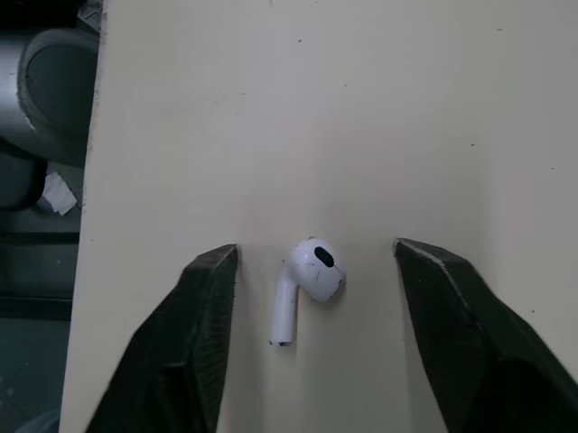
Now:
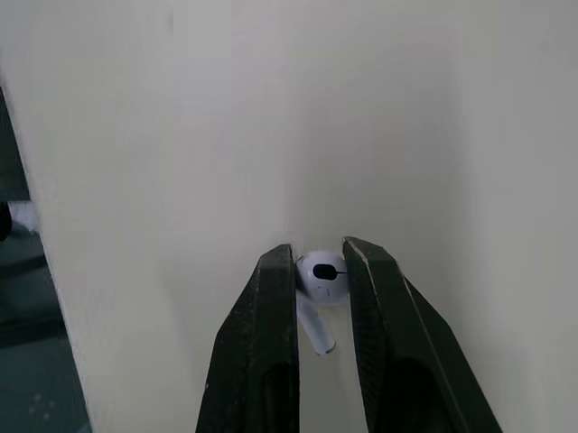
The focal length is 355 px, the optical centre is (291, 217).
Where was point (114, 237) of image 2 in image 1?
[116, 142]
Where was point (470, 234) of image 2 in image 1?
[486, 238]
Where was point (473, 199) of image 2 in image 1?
[497, 200]
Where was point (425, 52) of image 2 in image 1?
[477, 35]
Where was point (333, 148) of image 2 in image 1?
[358, 106]
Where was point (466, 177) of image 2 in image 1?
[494, 173]
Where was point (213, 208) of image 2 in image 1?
[220, 136]
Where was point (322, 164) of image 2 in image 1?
[343, 120]
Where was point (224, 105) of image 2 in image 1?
[261, 38]
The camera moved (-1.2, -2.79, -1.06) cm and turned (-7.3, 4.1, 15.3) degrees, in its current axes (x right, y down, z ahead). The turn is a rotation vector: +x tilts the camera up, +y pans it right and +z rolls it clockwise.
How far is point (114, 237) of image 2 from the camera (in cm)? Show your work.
Match in image 1: (116, 142)
Lens distortion: small
Without the rotation = (116, 142) rotated by (7.3, -4.1, -15.3) degrees = (57, 146)
Parallax in y = 146 - 237 = -91 px
Pixels from centre = 146 - 217 = -71 px
Depth = (focal length × move down - pixels from centre × move ahead) / parallax = (355 × (-2.79) - (-71) × (-1.06)) / (-91) = (-990.45 - 75.26) / (-91) = -1065.71 / (-91) = 11.7 cm
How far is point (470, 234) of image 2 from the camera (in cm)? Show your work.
Match in image 1: (486, 238)
Lens distortion: small
Without the rotation = (486, 238) rotated by (7.3, -4.1, -15.3) degrees = (449, 146)
Parallax in y = 146 - 234 = -88 px
Pixels from centre = 146 - 217 = -71 px
Depth = (focal length × move down - pixels from centre × move ahead) / parallax = (355 × (-2.79) - (-71) × (-1.06)) / (-88) = (-990.45 - 75.26) / (-88) = -1065.71 / (-88) = 12.1 cm
